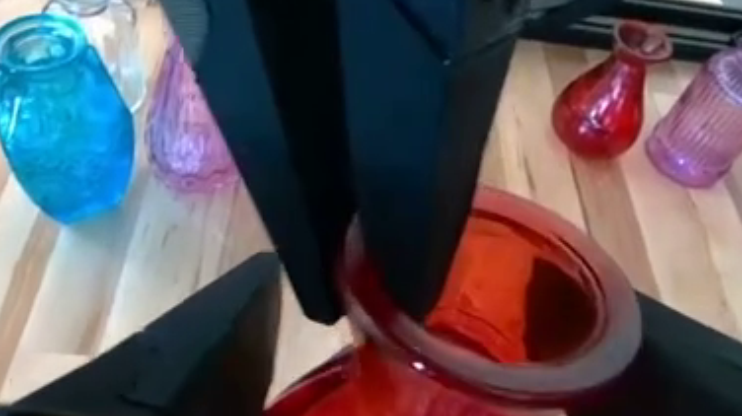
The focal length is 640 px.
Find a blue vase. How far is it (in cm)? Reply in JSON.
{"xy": [62, 117], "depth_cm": 33.9}
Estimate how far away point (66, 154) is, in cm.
34.8
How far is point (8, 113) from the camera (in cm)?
33.3
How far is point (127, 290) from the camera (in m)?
0.38
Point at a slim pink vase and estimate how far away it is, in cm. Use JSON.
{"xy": [727, 105], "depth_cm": 46.1}
